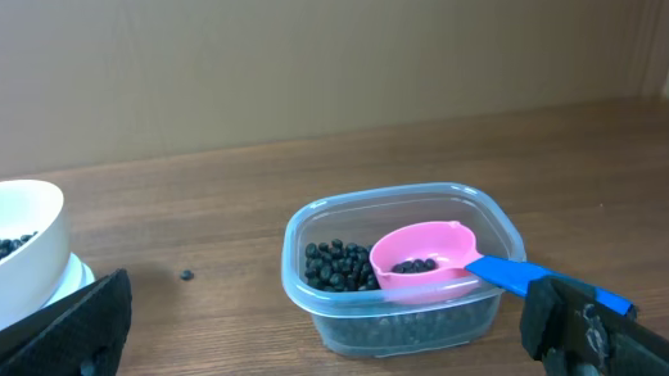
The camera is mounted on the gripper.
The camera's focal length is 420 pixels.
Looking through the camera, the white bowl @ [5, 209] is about 370 millimeters away.
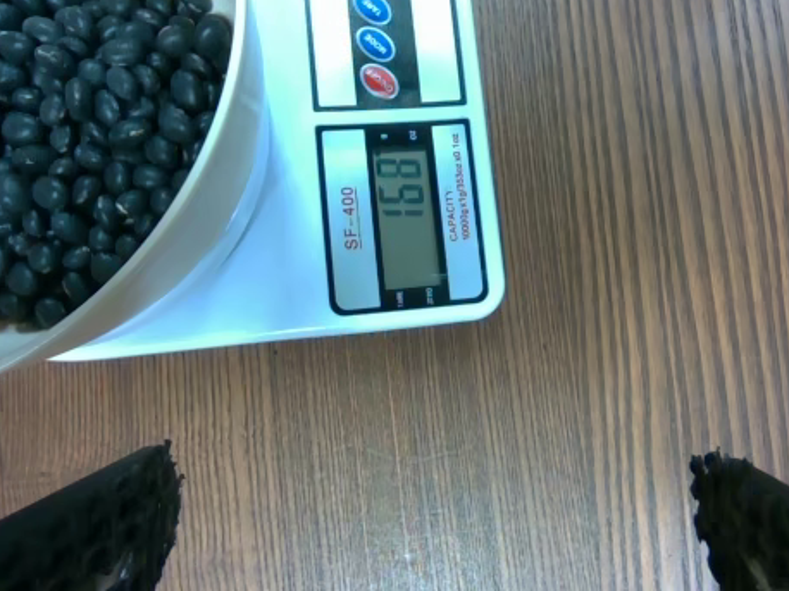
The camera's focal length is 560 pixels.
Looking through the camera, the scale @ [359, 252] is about 198 millimeters away.
